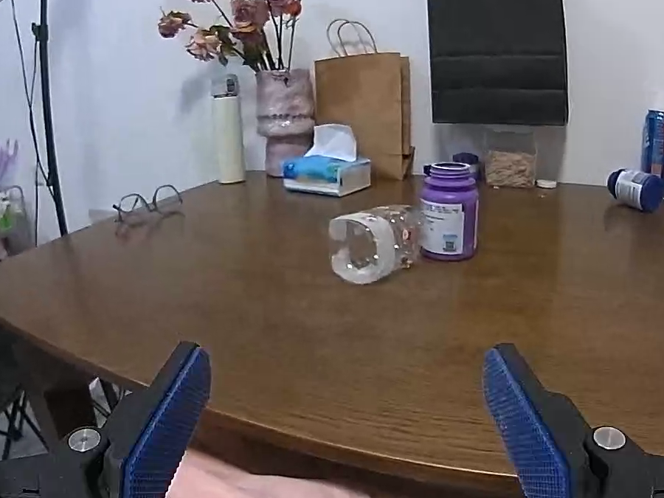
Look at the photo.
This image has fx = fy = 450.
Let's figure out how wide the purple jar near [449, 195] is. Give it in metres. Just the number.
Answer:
0.061
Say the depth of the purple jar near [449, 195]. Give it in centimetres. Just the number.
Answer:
46.9
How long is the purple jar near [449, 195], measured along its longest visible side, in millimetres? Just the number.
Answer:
106
